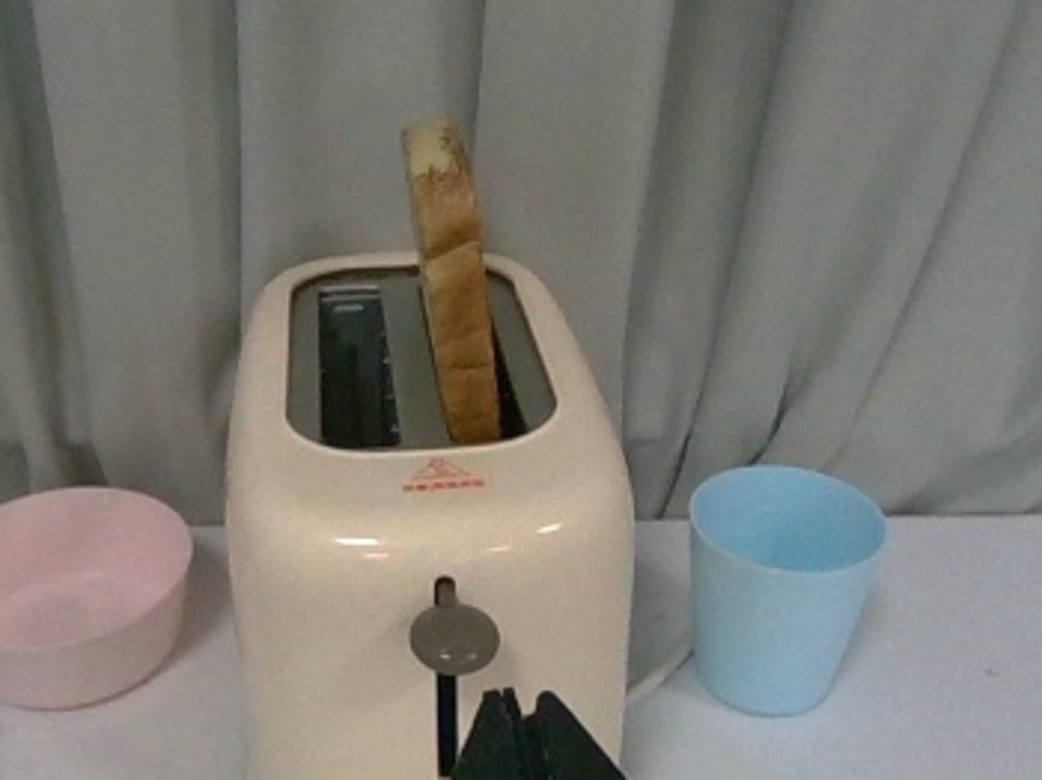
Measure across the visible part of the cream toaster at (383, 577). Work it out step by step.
Actual size ≈ 12.4 cm
Edges: (230, 592), (633, 555)
Size in the image = √((633 − 230)² + (592 − 555)²) = 405 px
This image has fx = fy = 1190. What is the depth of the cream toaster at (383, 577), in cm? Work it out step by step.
Depth = focal length × actual size / size in the image = 1190 × 12.4 / 405 = 36.4 cm
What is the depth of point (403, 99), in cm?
47.3
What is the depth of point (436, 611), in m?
0.33
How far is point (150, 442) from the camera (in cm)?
56.4
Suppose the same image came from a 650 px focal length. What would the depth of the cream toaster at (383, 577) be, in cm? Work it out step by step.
Depth = focal length × actual size / size in the image = 650 × 12.4 / 405 = 19.9 cm
